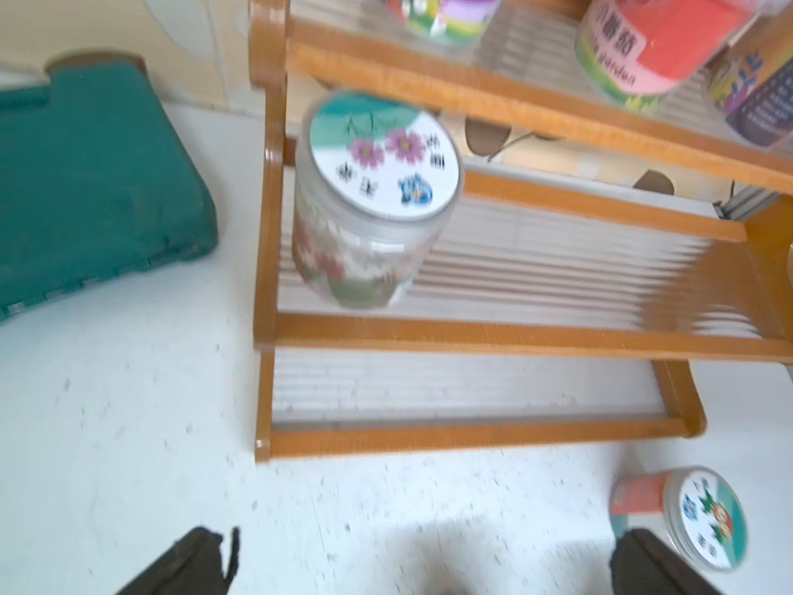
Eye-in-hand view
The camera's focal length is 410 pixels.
Please report the left/right offset of the flower-lid jar at (x=380, y=169) from the gripper. In cm, please. A rough figure will do.

Left 2 centimetres

Along the gripper's forward direction, how far do the fingertips have left to the flower-lid jar at (x=380, y=169)?
Options: 8 centimetres | 14 centimetres | 25 centimetres | 44 centimetres

14 centimetres

quick one: wrist camera frame, up or down for the fingers to point at the flower-lid jar at (x=380, y=169)
Options: down | up

up

